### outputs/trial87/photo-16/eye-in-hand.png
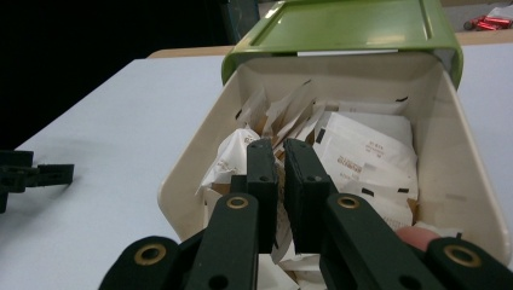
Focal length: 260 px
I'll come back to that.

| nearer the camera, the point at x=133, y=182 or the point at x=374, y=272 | the point at x=374, y=272 |
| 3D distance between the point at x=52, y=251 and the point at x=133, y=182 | 4 inches |
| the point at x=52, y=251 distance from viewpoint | 10 inches |
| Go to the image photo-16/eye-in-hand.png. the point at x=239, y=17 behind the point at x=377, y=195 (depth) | 63 inches |
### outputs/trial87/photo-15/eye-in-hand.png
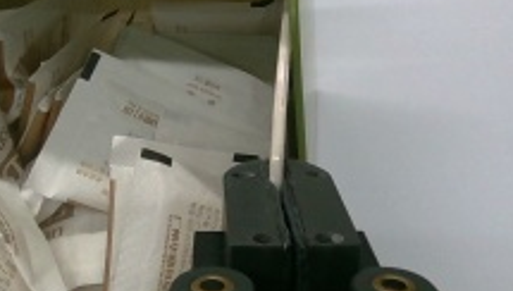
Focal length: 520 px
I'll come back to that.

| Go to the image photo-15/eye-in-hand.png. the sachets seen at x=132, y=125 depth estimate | 7 inches |
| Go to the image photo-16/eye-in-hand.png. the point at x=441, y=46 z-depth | 6 inches |
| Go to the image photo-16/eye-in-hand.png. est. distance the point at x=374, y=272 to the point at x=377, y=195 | 4 inches |
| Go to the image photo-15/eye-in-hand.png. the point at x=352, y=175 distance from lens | 10 inches |
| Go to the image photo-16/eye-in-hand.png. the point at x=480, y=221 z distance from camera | 4 inches |
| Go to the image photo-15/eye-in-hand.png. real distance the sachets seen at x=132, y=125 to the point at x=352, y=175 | 5 inches |
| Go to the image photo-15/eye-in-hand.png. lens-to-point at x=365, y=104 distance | 11 inches |
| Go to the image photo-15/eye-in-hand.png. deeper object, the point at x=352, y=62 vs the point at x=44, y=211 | the point at x=352, y=62 |
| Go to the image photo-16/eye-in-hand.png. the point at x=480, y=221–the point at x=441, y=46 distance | 4 inches |
